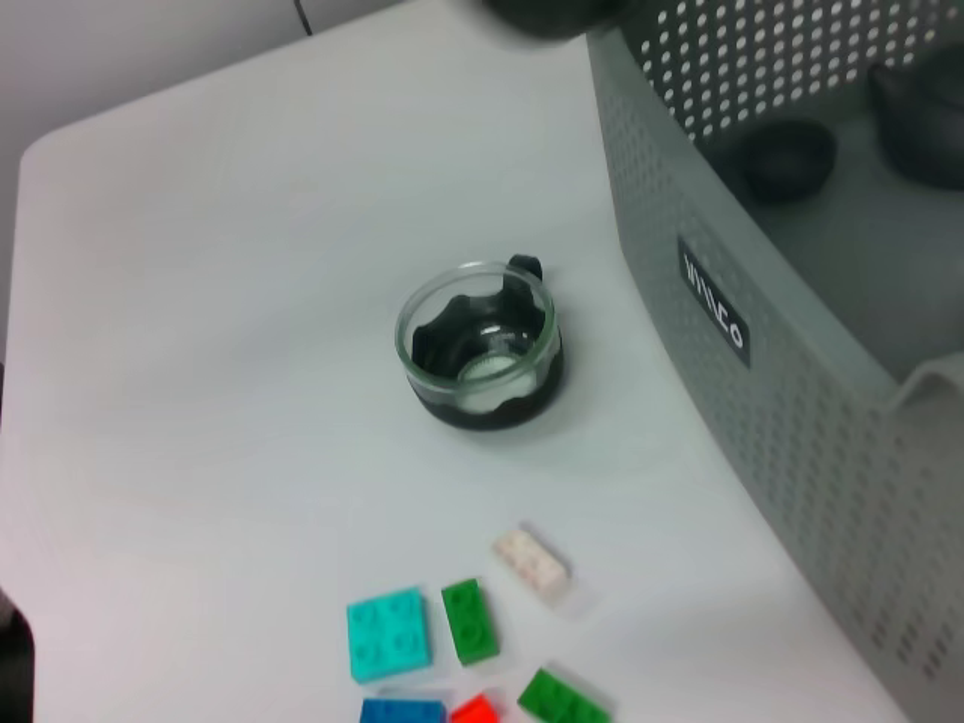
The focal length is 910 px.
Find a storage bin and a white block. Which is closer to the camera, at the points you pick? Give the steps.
Storage bin: pixel (753, 390), depth: about 31.5 cm
White block: pixel (530, 561), depth: about 38.2 cm
Depths: 31.5 < 38.2
Closer to the camera: storage bin
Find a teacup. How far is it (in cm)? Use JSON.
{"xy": [479, 350], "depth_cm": 44.9}
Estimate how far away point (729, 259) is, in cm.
28.8
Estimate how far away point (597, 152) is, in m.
0.544
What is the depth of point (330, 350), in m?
0.490
